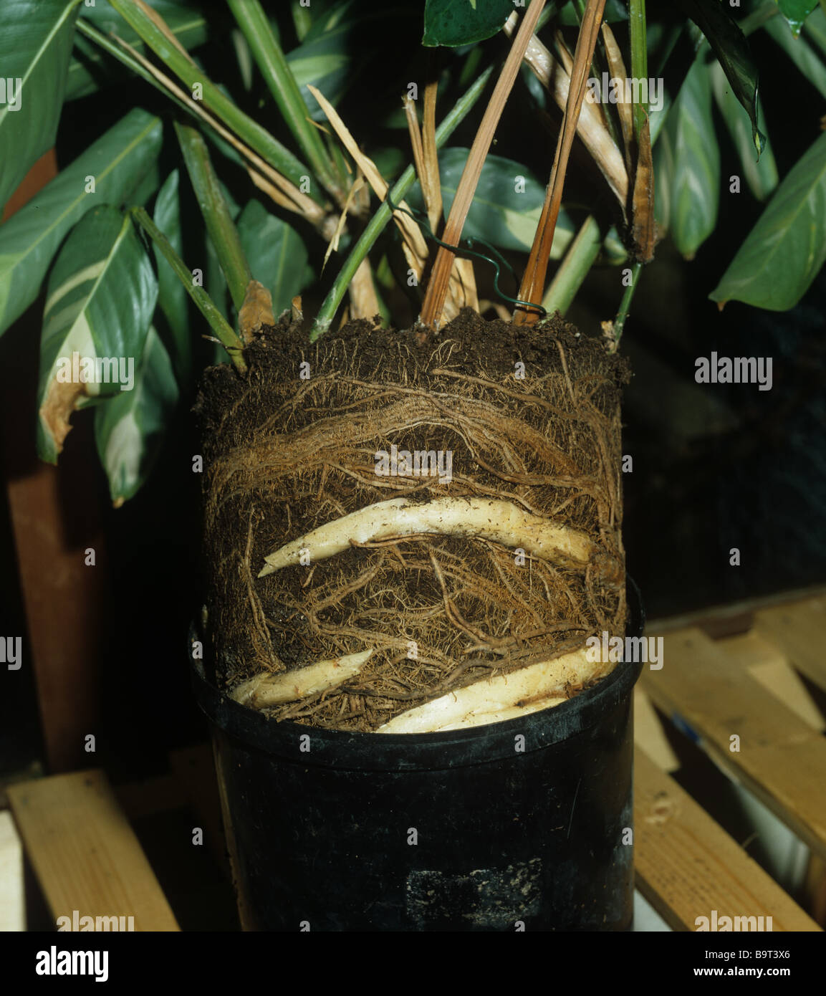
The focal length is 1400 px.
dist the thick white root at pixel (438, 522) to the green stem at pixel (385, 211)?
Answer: 5.7 inches.
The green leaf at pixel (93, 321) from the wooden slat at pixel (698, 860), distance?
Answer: 18.0 inches.
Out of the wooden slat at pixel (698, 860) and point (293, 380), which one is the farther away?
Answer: The wooden slat at pixel (698, 860).
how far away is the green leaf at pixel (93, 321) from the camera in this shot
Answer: 28.1 inches.
